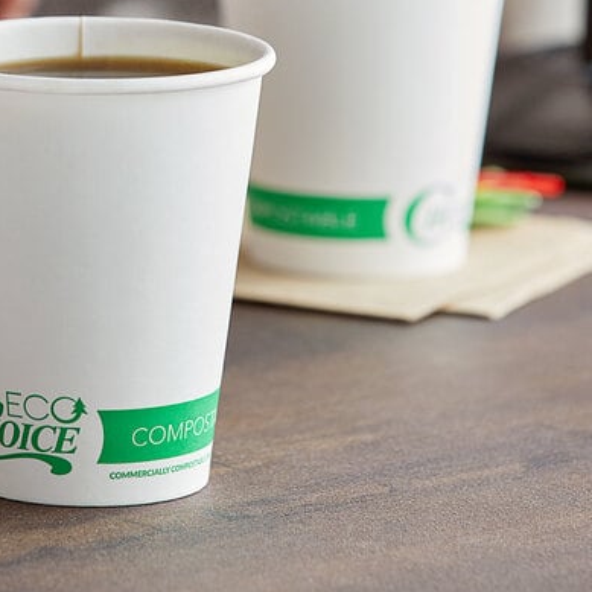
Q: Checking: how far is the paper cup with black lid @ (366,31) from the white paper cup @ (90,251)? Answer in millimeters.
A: Straight line: 199 millimeters.
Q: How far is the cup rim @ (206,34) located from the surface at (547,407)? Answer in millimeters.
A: Around 135 millimeters.
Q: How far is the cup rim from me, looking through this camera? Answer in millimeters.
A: I'd estimate 621 millimeters.
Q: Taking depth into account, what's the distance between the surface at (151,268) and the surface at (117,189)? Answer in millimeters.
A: Looks like 21 millimeters.
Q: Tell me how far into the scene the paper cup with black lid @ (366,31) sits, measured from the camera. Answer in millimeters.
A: That's 754 millimeters.
